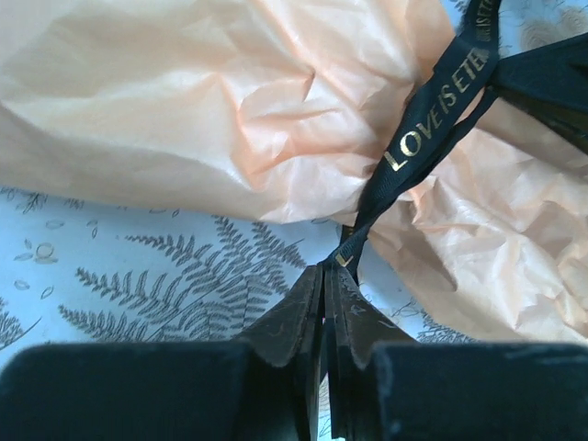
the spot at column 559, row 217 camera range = 8 inches.
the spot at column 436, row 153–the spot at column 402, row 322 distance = 4 inches.
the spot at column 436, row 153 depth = 6 inches.
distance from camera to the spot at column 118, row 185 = 6 inches.
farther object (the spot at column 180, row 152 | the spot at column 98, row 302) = The spot at column 98, row 302.
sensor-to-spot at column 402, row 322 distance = 9 inches.
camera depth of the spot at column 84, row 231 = 9 inches.
